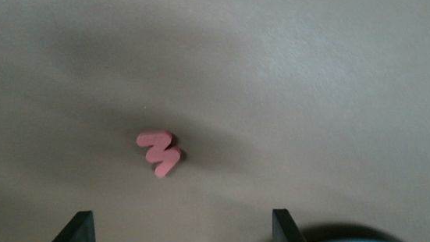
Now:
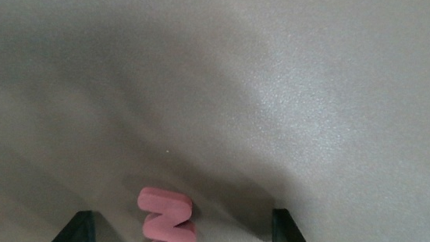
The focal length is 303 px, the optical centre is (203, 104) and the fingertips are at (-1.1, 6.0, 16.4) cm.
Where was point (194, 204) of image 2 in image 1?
[173, 134]
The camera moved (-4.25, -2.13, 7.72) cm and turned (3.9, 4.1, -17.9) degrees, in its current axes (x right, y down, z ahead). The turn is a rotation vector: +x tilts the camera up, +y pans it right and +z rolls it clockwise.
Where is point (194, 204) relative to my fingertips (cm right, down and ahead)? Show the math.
In image 1: (173, 134)
Lens distortion: small
Corrected for the turn = (173, 134) rotated by (-3.9, -4.1, 17.9) degrees = (140, 141)
Shift in y = 141 - 204 = -63 px
Pixels from centre = 141 - 104 = 37 px
Depth = (focal length · move down - pixels from centre · move ahead) / shift = (303 · (-2.13) - 37 · 7.72) / (-63) = (-645.39 - 285.64) / (-63) = -931.03 / (-63) = 14.8 cm
Right of the camera = (x - centre x) · depth / focal length = (194 - 203) · 14.8 / 303 = -0.4 cm
Down from the camera = (y - centre y) · depth / focal length = (204 - 104) · 14.8 / 303 = 4.9 cm
From the fingertips = (right, down, depth) - fingertips = (-0.4, 4.9, 14.8) - (-1.1, 6.0, 16.4) = (0.7, -1.1, -1.6) cm
Between the fingers? maybe
